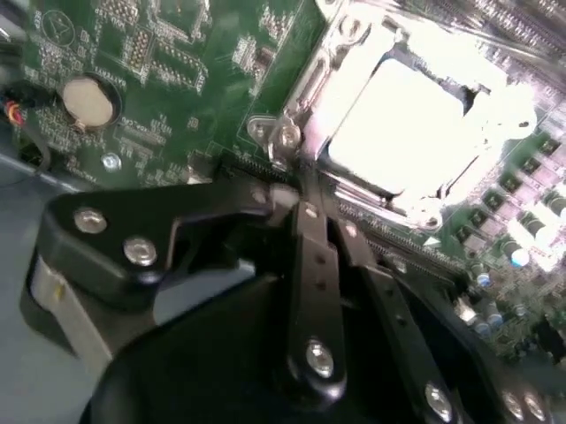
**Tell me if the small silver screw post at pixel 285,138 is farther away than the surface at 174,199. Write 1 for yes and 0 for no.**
1

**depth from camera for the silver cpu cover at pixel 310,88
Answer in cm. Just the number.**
13.4

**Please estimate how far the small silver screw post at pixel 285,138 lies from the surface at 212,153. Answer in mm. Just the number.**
34

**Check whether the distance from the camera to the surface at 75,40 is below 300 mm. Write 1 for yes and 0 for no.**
1

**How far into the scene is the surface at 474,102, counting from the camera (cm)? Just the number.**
13.3

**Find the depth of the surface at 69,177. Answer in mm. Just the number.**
163

